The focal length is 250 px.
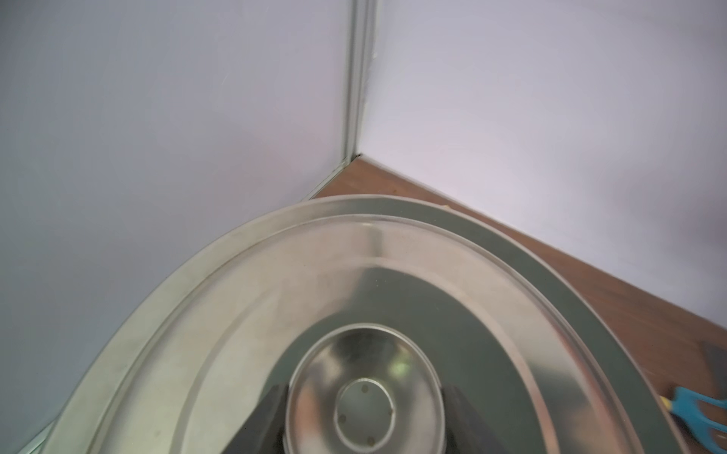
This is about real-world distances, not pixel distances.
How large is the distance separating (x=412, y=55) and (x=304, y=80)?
0.210 metres

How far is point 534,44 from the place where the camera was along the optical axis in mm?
393

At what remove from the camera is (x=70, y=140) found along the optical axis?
22.4cm

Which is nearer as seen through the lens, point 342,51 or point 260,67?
point 260,67

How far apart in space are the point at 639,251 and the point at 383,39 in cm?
59.5

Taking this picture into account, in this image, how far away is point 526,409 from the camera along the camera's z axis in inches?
4.64

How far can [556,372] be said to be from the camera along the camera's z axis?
4.88 inches

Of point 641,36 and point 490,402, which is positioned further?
point 641,36

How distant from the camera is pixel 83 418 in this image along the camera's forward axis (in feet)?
0.314

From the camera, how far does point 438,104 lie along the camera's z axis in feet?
1.650

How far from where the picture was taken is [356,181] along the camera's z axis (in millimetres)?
575

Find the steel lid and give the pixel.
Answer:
(354, 274)

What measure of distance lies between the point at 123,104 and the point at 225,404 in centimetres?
28.7

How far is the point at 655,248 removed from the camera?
44.0 centimetres

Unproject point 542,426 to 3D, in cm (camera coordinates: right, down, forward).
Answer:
(8.0, 7.8, 11.3)

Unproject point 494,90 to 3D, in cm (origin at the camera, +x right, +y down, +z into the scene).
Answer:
(23.0, -24.5, 44.6)

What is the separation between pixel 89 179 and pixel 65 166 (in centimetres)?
2.0

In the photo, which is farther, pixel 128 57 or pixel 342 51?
pixel 342 51
